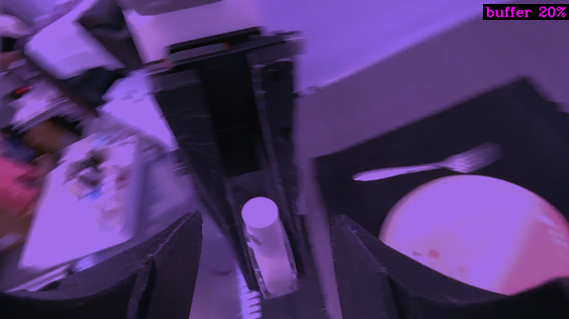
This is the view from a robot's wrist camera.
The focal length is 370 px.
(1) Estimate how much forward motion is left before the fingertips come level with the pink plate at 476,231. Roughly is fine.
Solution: Looks like 16 centimetres.
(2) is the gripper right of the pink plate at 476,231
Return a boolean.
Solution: false
